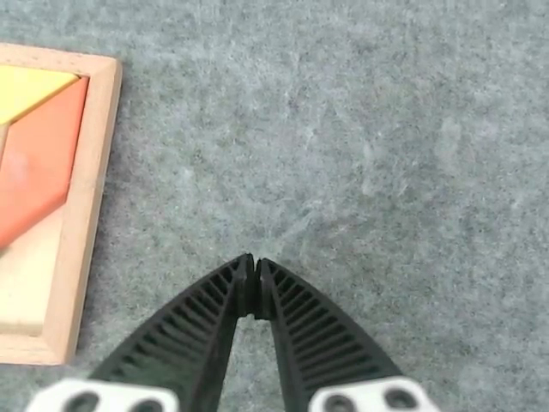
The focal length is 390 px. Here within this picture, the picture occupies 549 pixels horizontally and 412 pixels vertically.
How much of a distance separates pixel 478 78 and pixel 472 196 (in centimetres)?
6.2

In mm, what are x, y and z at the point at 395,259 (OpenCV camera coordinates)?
(56, 26, 174)

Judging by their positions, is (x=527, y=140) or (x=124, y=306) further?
(x=527, y=140)

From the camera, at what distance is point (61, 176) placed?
15.4 cm

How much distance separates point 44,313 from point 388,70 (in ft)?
0.607

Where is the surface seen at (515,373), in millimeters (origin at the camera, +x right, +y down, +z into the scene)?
(106, 75, 169)

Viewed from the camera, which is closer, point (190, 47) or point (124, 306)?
point (124, 306)

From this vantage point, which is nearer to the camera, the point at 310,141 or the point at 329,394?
the point at 329,394

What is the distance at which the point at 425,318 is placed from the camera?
170 millimetres

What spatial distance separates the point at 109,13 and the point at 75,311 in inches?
5.20

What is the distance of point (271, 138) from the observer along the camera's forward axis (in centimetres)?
17.8

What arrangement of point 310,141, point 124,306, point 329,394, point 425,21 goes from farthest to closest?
1. point 425,21
2. point 310,141
3. point 124,306
4. point 329,394

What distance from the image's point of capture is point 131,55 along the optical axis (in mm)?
178

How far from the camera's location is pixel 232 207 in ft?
0.557

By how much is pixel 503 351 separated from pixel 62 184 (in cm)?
19.8

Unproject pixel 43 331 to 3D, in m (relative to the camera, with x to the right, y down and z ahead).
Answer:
(-0.083, 0.048, 0.144)

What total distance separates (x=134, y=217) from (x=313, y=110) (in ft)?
0.309

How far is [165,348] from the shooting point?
0.089 meters

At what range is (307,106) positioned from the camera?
18.4 cm

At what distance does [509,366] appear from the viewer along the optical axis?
169 mm

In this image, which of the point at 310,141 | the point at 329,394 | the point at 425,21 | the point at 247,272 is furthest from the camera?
the point at 425,21

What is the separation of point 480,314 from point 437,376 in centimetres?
3.4

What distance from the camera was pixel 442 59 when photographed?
19.8 cm
